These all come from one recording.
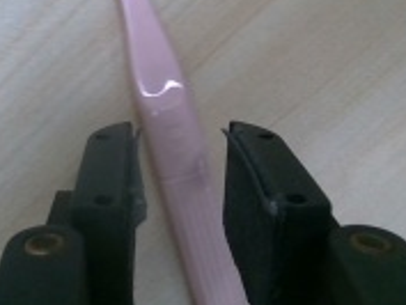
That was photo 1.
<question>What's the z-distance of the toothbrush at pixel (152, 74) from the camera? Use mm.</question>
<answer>123</answer>
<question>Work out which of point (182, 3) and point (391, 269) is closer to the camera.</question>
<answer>point (391, 269)</answer>
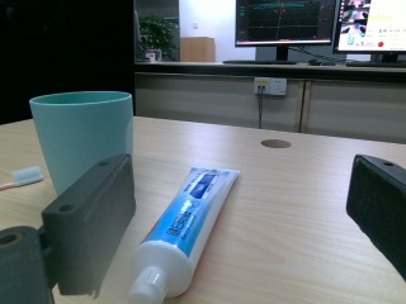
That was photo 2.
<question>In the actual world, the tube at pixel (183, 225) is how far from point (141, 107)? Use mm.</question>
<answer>1690</answer>
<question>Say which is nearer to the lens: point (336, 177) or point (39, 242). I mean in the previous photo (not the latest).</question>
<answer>point (39, 242)</answer>
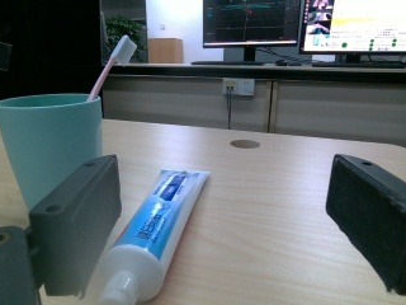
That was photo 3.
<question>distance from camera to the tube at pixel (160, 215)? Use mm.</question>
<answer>191</answer>
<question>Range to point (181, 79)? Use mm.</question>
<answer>1531</answer>
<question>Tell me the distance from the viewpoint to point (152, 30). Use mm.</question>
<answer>2729</answer>
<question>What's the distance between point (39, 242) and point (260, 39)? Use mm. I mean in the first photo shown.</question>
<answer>86</answer>
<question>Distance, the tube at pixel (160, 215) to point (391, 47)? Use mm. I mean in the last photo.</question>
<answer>1693</answer>
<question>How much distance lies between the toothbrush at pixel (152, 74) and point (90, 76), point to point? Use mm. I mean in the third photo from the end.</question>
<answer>15</answer>
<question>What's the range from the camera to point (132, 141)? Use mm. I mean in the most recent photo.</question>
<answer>468</answer>
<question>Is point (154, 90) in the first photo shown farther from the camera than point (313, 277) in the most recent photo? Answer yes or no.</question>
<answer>No.</answer>
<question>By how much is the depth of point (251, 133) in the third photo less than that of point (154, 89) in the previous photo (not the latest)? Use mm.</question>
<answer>1184</answer>
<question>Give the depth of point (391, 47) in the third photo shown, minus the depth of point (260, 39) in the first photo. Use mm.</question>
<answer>1291</answer>
